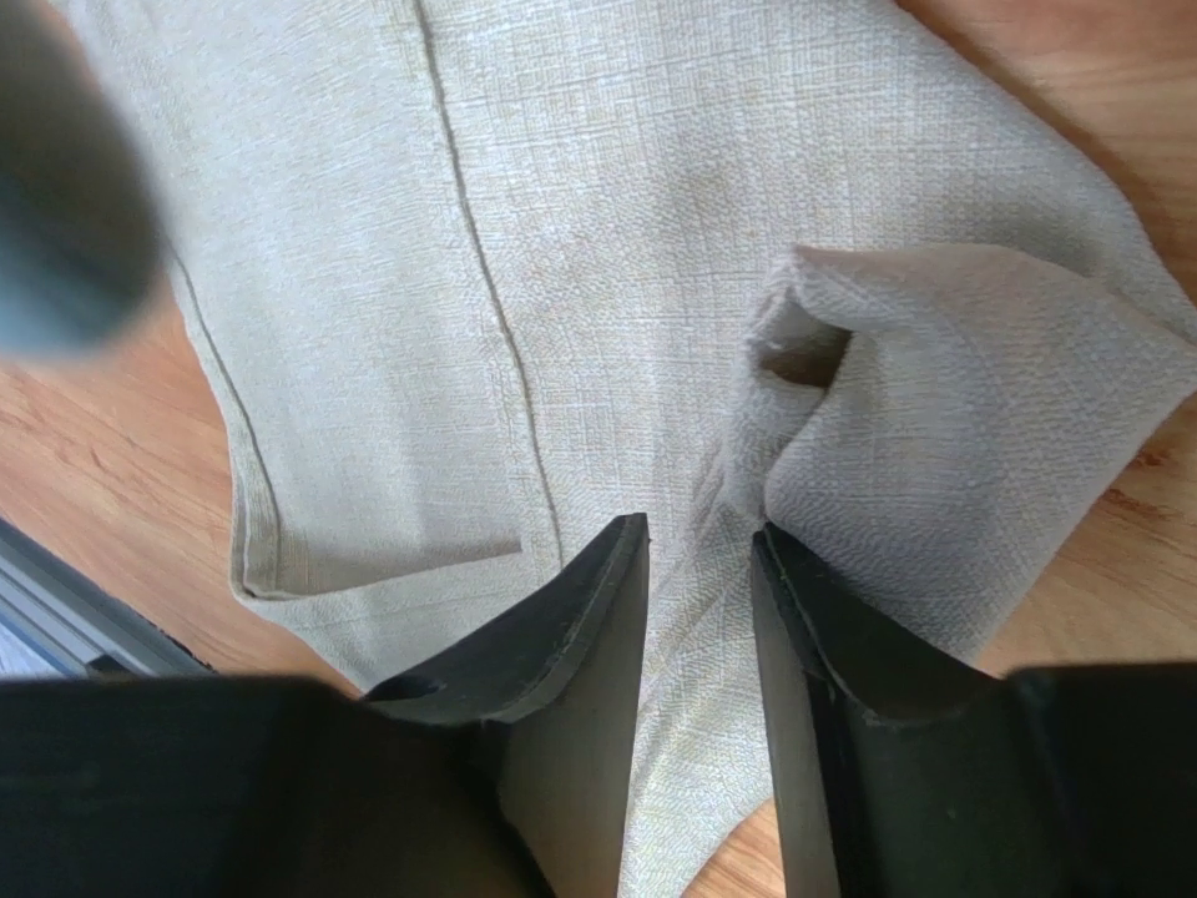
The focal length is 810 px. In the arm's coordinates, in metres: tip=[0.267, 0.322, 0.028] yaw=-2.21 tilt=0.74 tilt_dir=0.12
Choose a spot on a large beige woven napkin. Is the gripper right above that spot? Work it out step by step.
Large beige woven napkin: pixel (494, 188)
Going straight down, the gripper lands at: (718, 528)
Error right in the image ~ -0.058 m
Error up in the image ~ 0.061 m
Image right, in the arm's axes = (cos(yaw), sin(yaw)) = (cos(-2.21), sin(-2.21)) = (-0.597, -0.803)
Image up, in the arm's axes = (-sin(yaw), cos(yaw)) = (0.803, -0.597)
Move = error right * image right + error up * image up = -0.058 * (-0.597, -0.803) + 0.061 * (0.803, -0.597) = (0.084, 0.010) m
Target = tip + move = (0.267, 0.322) + (0.084, 0.010) = (0.351, 0.332) m
Length of the move = sqrt(0.084**2 + 0.010**2) = 0.085 m
Lined up (within 0.02 m)? 0.085 >= 0.02, so no
